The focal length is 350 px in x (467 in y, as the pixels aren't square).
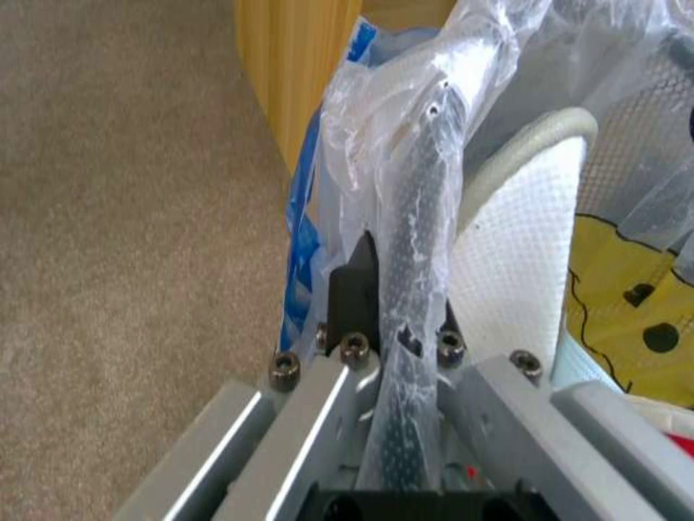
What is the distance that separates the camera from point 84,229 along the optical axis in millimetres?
469

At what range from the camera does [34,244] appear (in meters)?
0.446

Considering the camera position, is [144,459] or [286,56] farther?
[286,56]

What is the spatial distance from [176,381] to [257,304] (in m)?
0.119

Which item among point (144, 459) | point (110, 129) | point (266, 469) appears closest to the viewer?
point (266, 469)

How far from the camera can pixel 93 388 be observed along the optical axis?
389mm

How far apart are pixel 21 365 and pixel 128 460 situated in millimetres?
149

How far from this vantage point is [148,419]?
1.271 feet

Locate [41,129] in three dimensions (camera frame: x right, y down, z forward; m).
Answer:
(-0.456, -0.149, 0.524)

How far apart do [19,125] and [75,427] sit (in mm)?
378

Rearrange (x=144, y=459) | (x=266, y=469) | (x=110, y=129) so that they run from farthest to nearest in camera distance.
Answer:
(x=110, y=129) > (x=144, y=459) > (x=266, y=469)

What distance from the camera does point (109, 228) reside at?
47.7 centimetres

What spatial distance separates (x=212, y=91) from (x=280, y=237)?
0.272 meters

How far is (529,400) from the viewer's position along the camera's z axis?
7.9cm

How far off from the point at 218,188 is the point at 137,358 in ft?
0.725

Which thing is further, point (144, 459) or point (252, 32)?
point (252, 32)

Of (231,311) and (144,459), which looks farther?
(231,311)

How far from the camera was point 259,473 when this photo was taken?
0.068 m

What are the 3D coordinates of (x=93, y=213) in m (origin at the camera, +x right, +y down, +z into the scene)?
(-0.347, -0.051, 0.482)

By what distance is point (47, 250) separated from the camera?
1.463 feet

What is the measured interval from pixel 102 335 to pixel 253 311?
0.176m

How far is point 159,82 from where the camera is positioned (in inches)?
24.34

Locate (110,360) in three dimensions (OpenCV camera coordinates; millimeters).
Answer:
(-272, 86, 405)
